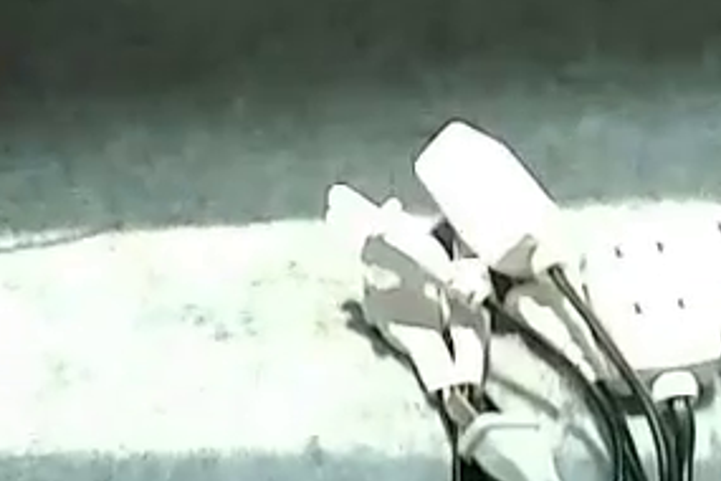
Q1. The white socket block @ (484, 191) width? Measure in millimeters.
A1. About 25 mm.

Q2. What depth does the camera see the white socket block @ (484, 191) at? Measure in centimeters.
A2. About 31.6 cm.

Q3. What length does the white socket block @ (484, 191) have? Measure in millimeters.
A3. About 43 mm.

